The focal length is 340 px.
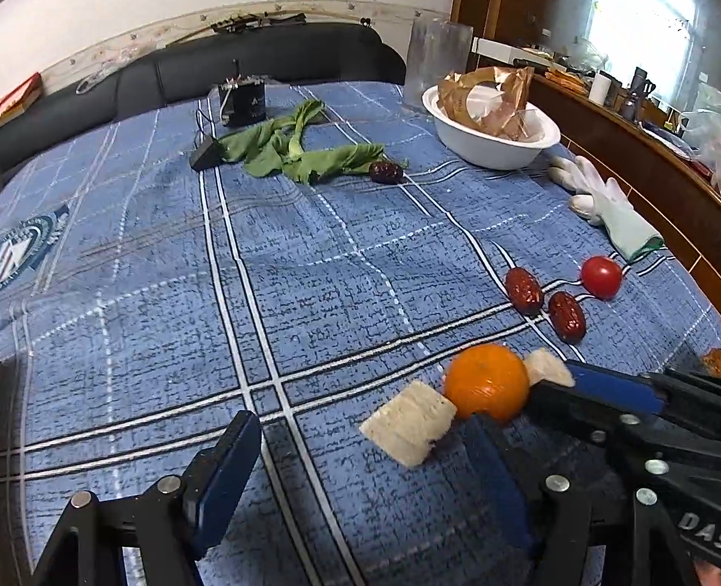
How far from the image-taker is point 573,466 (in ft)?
0.384

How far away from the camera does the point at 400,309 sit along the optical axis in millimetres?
172

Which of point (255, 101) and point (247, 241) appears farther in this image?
point (255, 101)

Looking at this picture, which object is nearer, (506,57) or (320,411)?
(320,411)

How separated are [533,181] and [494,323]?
196 millimetres

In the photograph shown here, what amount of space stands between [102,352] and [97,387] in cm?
2.1

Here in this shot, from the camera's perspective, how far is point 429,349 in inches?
6.20

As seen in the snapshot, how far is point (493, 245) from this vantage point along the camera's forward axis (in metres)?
0.203

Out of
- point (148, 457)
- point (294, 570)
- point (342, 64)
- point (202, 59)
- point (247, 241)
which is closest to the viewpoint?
point (294, 570)

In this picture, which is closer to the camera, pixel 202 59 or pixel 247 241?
pixel 247 241

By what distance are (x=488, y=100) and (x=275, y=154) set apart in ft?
0.700

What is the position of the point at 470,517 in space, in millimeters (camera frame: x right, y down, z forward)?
(43, 86, 104)

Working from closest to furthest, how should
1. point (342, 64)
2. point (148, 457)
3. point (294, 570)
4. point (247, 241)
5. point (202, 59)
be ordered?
point (294, 570), point (148, 457), point (247, 241), point (202, 59), point (342, 64)

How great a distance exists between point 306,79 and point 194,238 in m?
1.087

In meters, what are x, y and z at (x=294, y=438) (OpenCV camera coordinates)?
(-0.027, 0.058, 0.124)

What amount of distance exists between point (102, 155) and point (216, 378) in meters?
0.405

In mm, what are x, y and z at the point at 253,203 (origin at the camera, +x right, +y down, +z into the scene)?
(-78, -67, 231)

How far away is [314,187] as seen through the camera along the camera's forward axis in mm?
250

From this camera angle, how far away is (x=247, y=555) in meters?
0.089

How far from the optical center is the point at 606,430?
0.087m

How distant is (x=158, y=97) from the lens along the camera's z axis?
0.854 m

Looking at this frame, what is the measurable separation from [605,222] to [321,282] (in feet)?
0.877

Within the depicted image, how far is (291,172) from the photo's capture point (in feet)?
0.837
